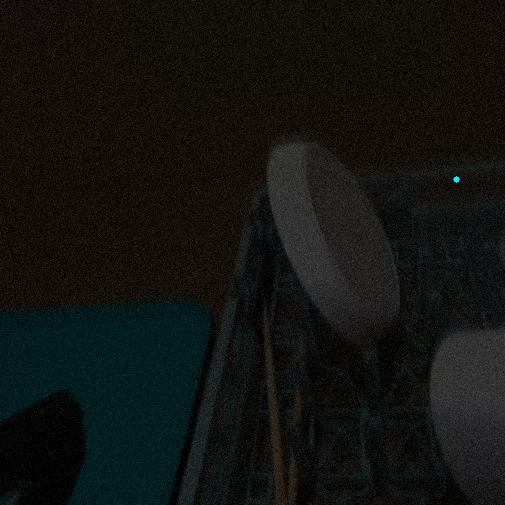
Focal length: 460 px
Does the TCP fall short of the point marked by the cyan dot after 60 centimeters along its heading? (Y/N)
N.
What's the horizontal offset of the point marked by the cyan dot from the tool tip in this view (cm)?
Around 15.8 centimeters to the right.
